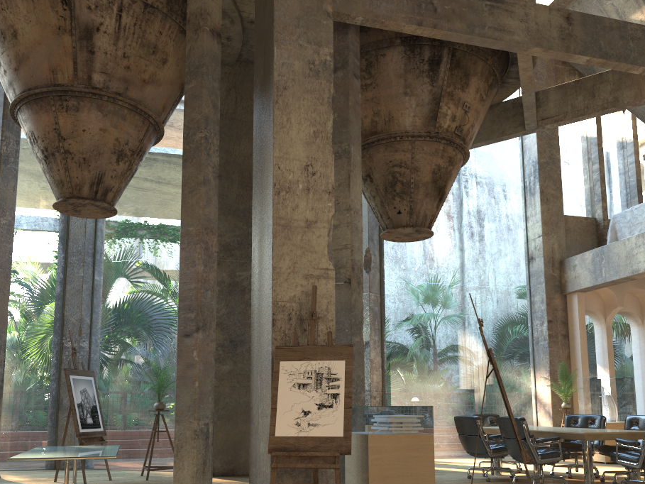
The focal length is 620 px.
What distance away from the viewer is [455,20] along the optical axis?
8350 mm

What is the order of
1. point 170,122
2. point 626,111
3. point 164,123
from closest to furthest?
point 164,123, point 626,111, point 170,122

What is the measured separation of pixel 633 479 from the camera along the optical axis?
7.36m

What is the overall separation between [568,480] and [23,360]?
121ft

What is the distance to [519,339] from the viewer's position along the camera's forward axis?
53.4 metres

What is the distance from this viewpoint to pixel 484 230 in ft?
188

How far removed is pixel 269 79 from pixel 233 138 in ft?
11.4

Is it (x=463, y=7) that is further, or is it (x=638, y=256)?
(x=638, y=256)

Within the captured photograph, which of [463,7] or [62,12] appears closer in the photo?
[62,12]

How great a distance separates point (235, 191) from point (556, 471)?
6628mm

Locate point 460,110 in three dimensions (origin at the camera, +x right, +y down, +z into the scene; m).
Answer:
(2.00, -1.89, 9.40)

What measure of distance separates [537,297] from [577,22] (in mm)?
5953

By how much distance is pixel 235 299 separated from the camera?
9.38 m

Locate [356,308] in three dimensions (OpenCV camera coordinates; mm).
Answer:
(418, 816, 7621)

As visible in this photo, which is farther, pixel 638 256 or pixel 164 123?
pixel 638 256

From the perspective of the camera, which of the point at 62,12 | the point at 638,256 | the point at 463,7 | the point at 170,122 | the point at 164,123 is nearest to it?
the point at 62,12

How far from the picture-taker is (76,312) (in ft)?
34.4

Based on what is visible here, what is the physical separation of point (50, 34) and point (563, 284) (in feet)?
33.8

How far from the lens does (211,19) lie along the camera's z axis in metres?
8.03

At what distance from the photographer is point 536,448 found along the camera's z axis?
723 cm

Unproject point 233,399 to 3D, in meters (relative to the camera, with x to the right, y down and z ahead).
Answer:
(-1.34, 2.38, 9.22)

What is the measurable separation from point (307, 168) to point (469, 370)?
2027 inches

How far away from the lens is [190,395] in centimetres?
678
